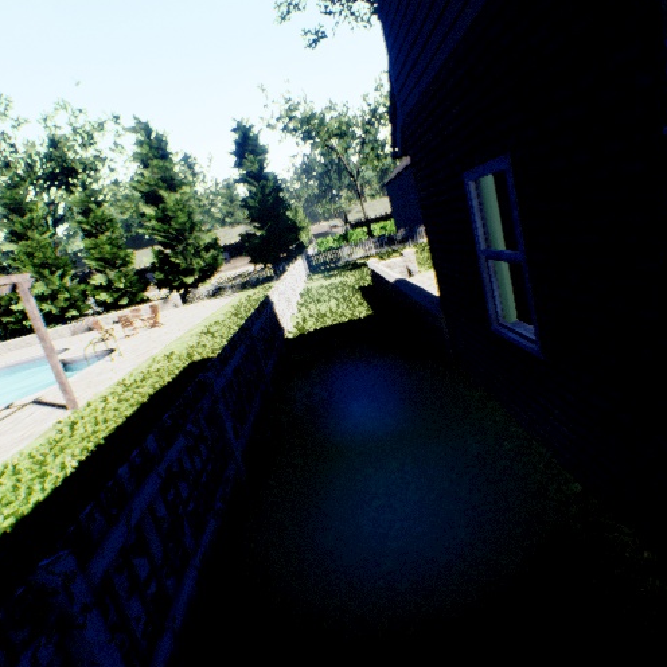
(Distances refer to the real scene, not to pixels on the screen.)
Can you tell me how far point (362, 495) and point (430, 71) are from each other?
13.7 feet

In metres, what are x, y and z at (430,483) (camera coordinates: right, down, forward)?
(0.88, 1.36, 3.90)

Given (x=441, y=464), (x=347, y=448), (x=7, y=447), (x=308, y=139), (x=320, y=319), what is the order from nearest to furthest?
(x=441, y=464) → (x=347, y=448) → (x=7, y=447) → (x=320, y=319) → (x=308, y=139)

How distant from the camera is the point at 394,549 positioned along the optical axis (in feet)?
10.2

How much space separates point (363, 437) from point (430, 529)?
169 centimetres

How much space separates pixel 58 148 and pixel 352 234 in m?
32.4

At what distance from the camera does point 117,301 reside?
1298 inches

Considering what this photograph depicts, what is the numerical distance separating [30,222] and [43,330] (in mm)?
28587

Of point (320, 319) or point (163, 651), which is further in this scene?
point (320, 319)

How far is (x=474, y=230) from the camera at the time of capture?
164 inches

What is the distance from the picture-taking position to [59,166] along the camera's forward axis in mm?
45495

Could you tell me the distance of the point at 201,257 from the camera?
1310 inches

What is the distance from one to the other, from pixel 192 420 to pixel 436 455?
2321 mm

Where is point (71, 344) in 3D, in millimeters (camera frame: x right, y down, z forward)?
(-15126, 696, 24949)

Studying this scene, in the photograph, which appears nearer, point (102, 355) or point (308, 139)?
point (102, 355)

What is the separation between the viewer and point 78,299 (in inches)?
1351

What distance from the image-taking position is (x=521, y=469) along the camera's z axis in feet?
12.4

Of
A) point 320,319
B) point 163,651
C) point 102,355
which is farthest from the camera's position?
point 102,355

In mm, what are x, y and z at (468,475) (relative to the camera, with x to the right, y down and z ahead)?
(1173, 1236, 3745)

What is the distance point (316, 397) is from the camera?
22.3 ft

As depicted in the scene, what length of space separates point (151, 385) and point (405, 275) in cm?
979

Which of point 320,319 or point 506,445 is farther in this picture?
point 320,319

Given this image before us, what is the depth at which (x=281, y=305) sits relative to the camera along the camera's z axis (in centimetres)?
1224
